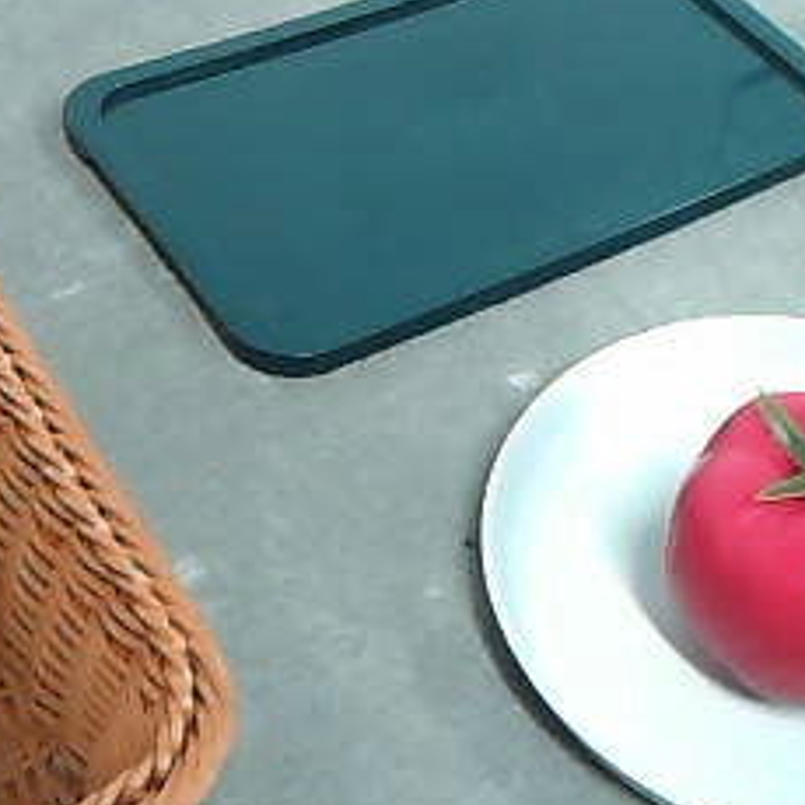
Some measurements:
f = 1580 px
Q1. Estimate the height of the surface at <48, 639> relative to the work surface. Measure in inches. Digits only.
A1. 1.2

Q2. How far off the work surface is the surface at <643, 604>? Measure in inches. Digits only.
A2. 0.0

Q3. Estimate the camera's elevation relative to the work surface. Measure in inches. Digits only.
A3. 14.5

